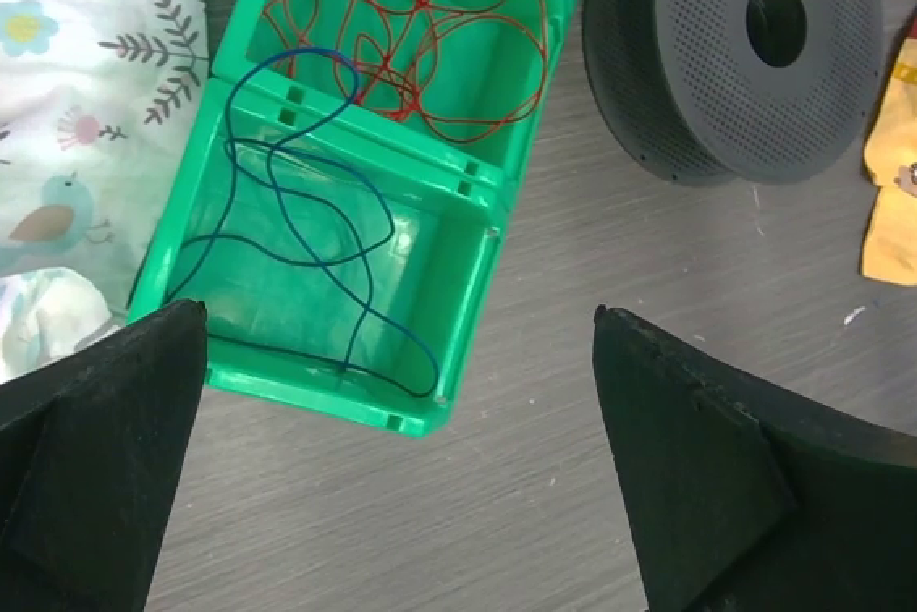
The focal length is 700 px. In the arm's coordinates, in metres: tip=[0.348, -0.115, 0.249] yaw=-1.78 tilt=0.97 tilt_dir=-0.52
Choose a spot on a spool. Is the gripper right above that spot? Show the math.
Spool: at (735, 36)
Going straight down, the gripper lands at: (221, 273)
Offset right in the image ≈ 0.283 m
Offset up in the image ≈ 0.139 m
Image right, in the arm's axes = (cos(yaw), sin(yaw)) = (cos(-1.78), sin(-1.78)) = (-0.208, -0.978)
Image up, in the arm's axes = (-sin(yaw), cos(yaw)) = (0.978, -0.208)
Move = offset right · image right + offset up · image up = 0.283 · (-0.208, -0.978) + 0.139 · (0.978, -0.208) = (0.077, -0.306) m
Goal = tip + move = (0.348, -0.115) + (0.077, -0.306) = (0.425, -0.421) m
Distance to move = √(0.077² + (-0.306)²) = 0.316 m
Lined up (within 0.02 m)? 0.316 ≥ 0.02, so no
